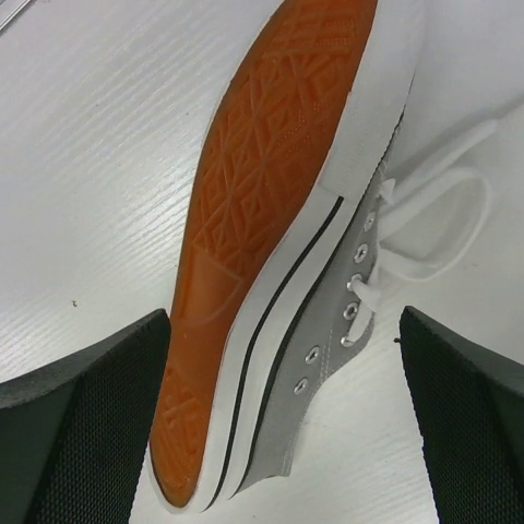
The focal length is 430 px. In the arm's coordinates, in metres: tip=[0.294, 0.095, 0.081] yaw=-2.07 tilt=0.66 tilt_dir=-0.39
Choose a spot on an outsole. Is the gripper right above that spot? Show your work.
Outsole: at (273, 128)
Going straight down, the gripper lands at: (284, 305)
Gap right in the picture ~ -0.003 m
Gap up in the picture ~ 0.064 m
Picture right, in the arm's axes = (cos(yaw), sin(yaw)) = (cos(-2.07), sin(-2.07)) = (-0.479, -0.878)
Picture up, in the arm's axes = (-sin(yaw), cos(yaw)) = (0.878, -0.479)
Move = gap right * picture right + gap up * picture up = -0.003 * (-0.479, -0.878) + 0.064 * (0.878, -0.479) = (0.058, -0.028) m
Goal = tip + move = (0.294, 0.095) + (0.058, -0.028) = (0.352, 0.067) m
Distance to move = sqrt(0.058**2 + (-0.028)**2) = 0.064 m
Lined up (within 0.02 m)? 0.064 >= 0.02, so no
